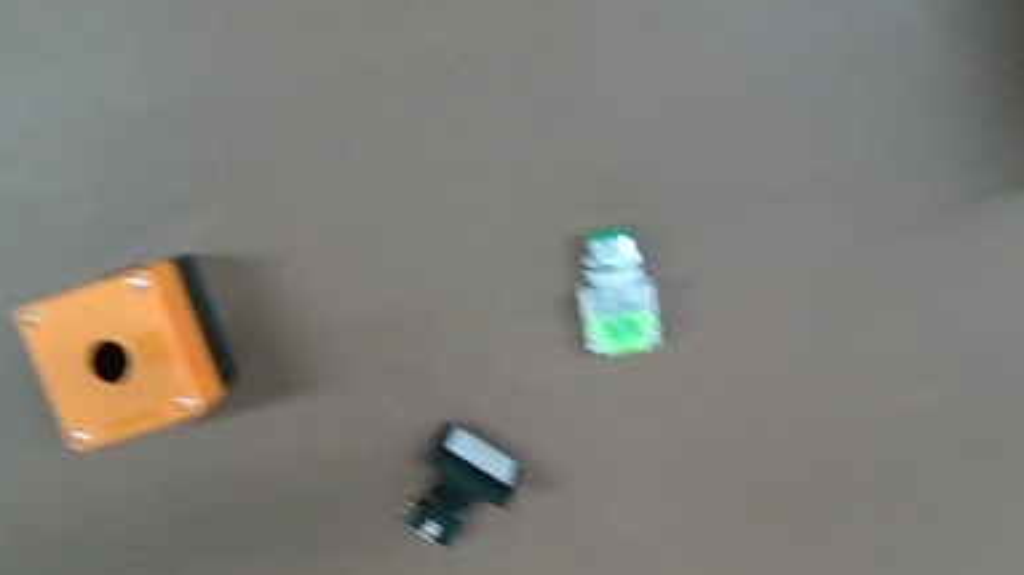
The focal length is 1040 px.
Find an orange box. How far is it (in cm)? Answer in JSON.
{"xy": [124, 357], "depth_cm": 51.1}
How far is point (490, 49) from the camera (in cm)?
54.0
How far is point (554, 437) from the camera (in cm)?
57.7
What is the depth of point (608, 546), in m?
0.589
